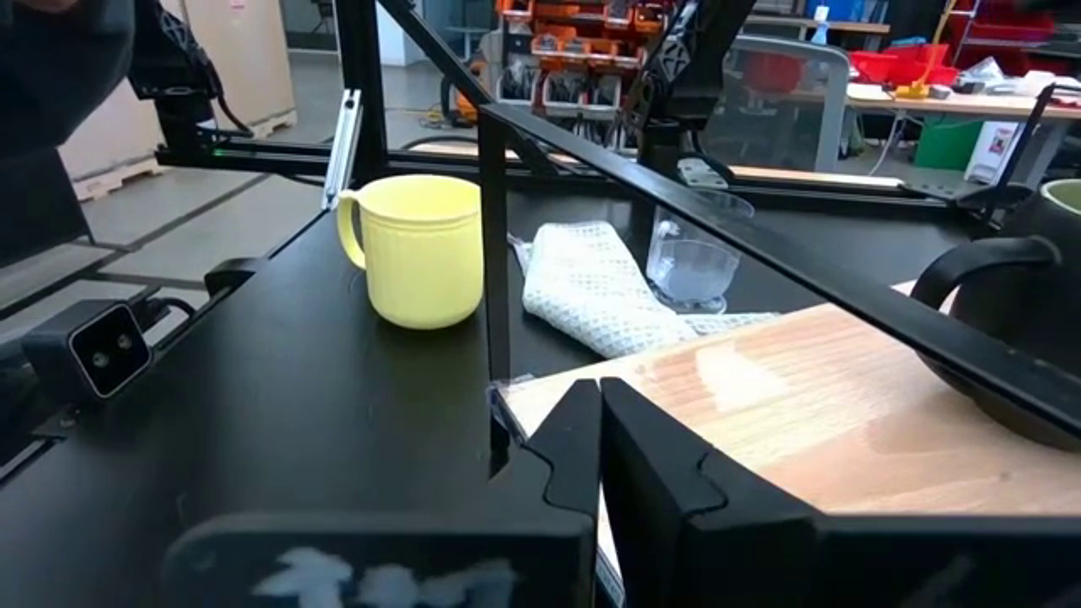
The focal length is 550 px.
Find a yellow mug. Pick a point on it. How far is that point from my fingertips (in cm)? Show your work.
Where the fingertips would meet: at (595, 399), depth ≈ 10.9 cm
Yellow mug: at (418, 259), depth ≈ 34.9 cm
Ahead = object depth − fingertip depth = 34.9 − 10.9 = 24.0 cm
Right of the fingertips ≈ -9.0 cm
Down from the fingertips ≈ -4.9 cm
Distance = √(ahead² + right² + down²) = √(24.0² + (-9.0)² + (-4.9)²) = 26.1 cm
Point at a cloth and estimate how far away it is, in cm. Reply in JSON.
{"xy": [586, 293], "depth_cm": 40.9}
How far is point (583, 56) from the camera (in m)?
2.024
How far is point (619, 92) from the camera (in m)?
2.067
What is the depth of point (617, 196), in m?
0.653
